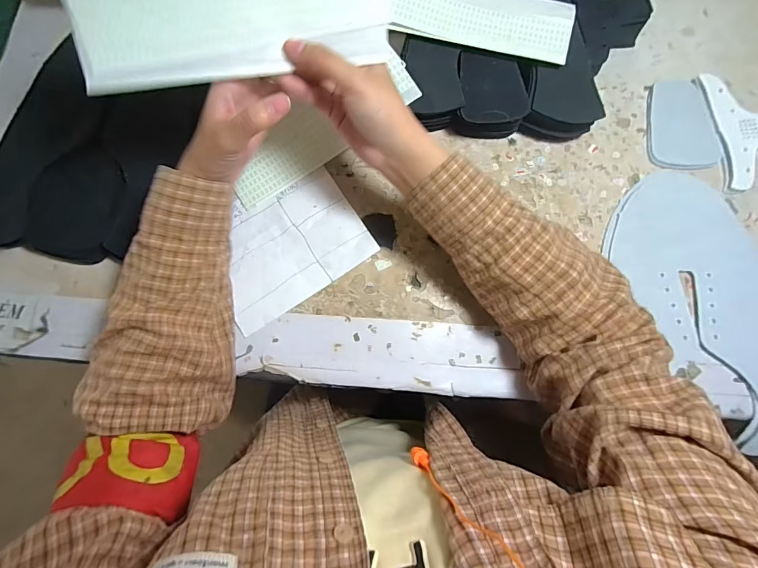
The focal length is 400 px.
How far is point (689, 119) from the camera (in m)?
0.409
